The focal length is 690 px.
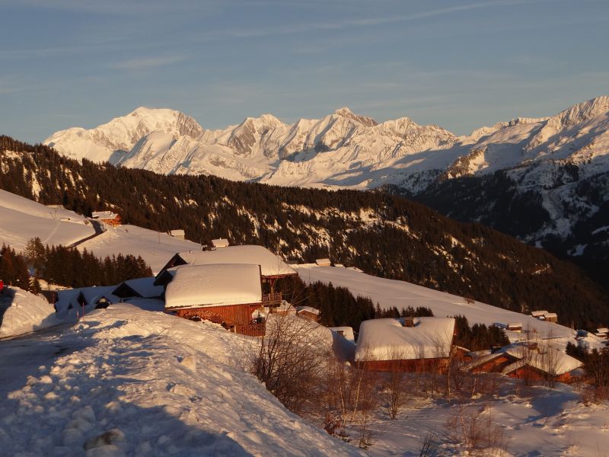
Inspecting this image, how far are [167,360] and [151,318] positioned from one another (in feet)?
36.7

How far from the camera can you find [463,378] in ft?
163

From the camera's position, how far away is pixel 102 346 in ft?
74.0

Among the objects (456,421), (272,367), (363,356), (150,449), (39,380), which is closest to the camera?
(150,449)

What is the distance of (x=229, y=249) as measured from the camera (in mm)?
64750

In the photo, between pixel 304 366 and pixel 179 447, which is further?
pixel 304 366

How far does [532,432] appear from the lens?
37094 mm

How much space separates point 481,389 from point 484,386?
0.70m

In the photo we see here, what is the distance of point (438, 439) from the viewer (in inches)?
1336

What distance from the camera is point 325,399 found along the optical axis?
118ft

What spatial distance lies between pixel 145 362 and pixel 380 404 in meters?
25.1

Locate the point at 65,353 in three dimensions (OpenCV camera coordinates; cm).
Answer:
(-743, 387, 2159)

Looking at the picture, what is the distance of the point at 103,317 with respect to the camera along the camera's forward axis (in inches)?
1154

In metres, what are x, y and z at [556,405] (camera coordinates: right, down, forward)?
(15.87, 11.13, 43.62)

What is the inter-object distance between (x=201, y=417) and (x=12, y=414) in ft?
13.1

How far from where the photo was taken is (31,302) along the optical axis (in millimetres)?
36250

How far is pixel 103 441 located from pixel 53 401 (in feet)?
9.78

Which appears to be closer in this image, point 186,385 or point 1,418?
point 1,418

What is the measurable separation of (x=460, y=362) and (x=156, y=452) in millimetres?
45288

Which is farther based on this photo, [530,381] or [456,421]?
[530,381]

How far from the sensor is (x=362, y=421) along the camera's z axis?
34.7 m

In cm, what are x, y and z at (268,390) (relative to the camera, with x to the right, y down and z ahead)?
(-136, 606, 2600)

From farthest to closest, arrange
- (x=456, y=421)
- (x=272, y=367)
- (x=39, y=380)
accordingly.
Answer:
(x=456, y=421) > (x=272, y=367) > (x=39, y=380)
